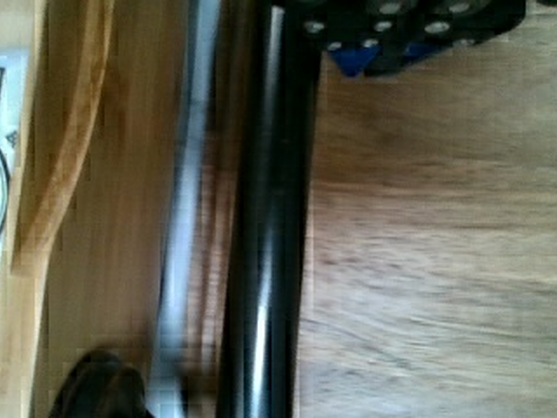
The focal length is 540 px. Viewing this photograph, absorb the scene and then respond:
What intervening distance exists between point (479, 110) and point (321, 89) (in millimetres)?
64

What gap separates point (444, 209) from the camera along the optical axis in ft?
0.707

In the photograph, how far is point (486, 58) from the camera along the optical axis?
22.0cm

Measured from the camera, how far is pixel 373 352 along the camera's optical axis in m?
0.212

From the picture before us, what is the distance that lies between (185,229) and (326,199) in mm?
59

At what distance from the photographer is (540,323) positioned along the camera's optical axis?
0.207 m

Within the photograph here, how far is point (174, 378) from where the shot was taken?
21.3 centimetres

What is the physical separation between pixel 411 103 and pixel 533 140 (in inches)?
1.92

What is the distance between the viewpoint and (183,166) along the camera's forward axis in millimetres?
223

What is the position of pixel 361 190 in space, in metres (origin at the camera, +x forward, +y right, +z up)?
(0.219, 0.034, 0.007)

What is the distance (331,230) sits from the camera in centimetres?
21.9

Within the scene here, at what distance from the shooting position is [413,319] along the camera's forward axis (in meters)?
0.212

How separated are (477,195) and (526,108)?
4.0 cm

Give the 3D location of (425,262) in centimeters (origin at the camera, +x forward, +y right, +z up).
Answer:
(21.4, 5.8, -2.1)

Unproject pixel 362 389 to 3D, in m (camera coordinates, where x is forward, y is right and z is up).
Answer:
(0.211, 0.033, -0.070)

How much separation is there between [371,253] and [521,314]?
0.195ft

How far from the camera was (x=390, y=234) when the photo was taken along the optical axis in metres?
0.216

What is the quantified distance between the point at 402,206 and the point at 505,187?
0.130 feet
